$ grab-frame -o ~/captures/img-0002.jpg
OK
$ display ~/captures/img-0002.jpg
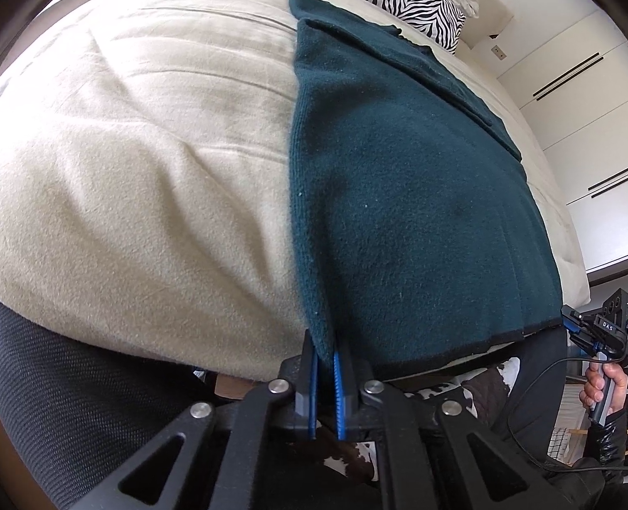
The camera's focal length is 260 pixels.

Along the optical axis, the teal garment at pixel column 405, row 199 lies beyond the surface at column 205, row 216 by 5.6cm.
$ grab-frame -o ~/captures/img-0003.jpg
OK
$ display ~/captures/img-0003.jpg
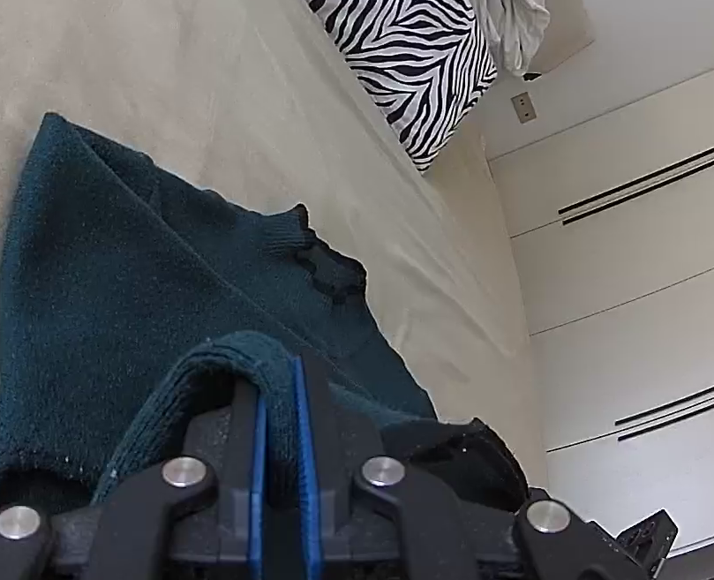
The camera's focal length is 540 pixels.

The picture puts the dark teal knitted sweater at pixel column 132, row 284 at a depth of 23.0cm.
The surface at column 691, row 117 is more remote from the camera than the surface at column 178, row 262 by 187.7cm.
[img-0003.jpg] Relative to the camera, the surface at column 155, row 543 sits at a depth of 6.5cm.
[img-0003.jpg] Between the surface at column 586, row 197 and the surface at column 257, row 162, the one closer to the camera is the surface at column 257, row 162.
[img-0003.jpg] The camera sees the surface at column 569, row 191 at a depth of 236.5cm.
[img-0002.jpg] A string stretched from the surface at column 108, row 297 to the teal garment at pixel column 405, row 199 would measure 16.7cm.
